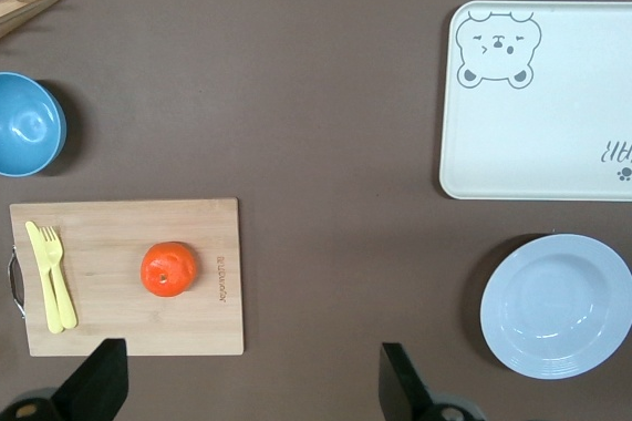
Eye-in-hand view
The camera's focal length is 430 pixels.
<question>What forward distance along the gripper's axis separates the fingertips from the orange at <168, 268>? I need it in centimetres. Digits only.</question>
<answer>40.4</answer>
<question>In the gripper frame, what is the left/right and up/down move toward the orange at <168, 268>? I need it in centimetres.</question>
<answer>left 14.0, then down 5.9</answer>
